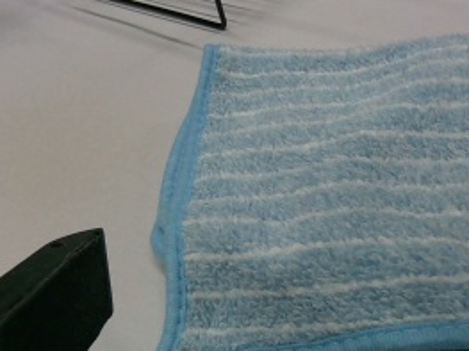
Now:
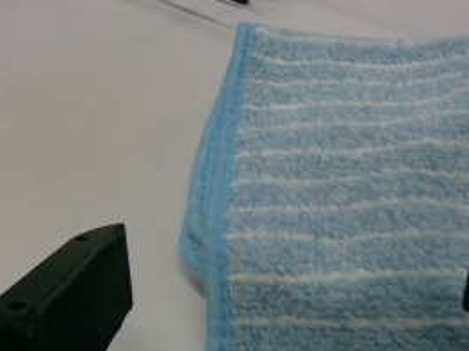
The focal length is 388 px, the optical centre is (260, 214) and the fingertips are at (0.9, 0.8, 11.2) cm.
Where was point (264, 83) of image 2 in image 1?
[227, 94]
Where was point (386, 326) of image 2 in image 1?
[319, 292]
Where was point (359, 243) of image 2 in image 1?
[298, 222]
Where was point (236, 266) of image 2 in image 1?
[191, 247]
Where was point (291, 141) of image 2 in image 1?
[247, 142]
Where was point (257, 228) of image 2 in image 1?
[211, 215]
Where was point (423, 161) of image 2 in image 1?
[359, 150]
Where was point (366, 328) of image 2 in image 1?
[303, 295]
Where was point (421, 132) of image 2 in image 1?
[360, 126]
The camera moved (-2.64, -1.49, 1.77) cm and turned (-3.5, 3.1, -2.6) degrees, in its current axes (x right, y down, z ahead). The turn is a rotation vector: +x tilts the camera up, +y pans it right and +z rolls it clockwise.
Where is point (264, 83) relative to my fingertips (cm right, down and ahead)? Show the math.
Same point in image 1: (227, 94)
Lens distortion: small
Without the rotation = (227, 94) rotated by (3.5, -3.1, 2.6) degrees = (211, 65)
Disparity in x = 211 − 264 = -53 px
Pixels from centre = 211 − 260 = -49 px
Depth = (focal length × move right − pixels from centre × move ahead) / disparity = (388 × (-2.64) − (-49) × 1.77) / (-53) = (-1024.32 − (-86.73)) / (-53) = -937.59 / (-53) = 17.7 cm
Right of the camera = (x − centre x) × depth / focal length = (264 − 260) × 17.7 / 388 = 0.2 cm
Down from the camera = (y − centre y) × depth / focal length = (83 − 214) × 17.7 / 388 = -6.0 cm
Offset = (right, down, depth) − fingertips = (0.2, -6.0, 17.7) − (0.9, 0.8, 11.2) = (-0.7, -6.8, 6.5) cm
Between the fingers? no
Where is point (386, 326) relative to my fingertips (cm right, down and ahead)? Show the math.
Same point in image 1: (319, 292)
Lens distortion: small
Without the rotation = (319, 292) rotated by (3.5, -3.1, 2.6) degrees = (294, 269)
Disparity in x = 294 − 386 = -92 px
Pixels from centre = 294 − 260 = 34 px
Depth = (focal length × move right − pixels from centre × move ahead) / disparity = (388 × (-2.64) − 34 × 1.77) / (-92) = (-1024.32 − 60.18) / (-92) = -1084.5 / (-92) = 11.8 cm
Right of the camera = (x − centre x) × depth / focal length = (386 − 260) × 11.8 / 388 = 3.8 cm
Down from the camera = (y − centre y) × depth / focal length = (326 − 214) × 11.8 / 388 = 3.4 cm
Offset = (right, down, depth) − fingertips = (3.8, 3.4, 11.8) − (0.9, 0.8, 11.2) = (2.9, 2.6, 0.6) cm
Between the fingers? no
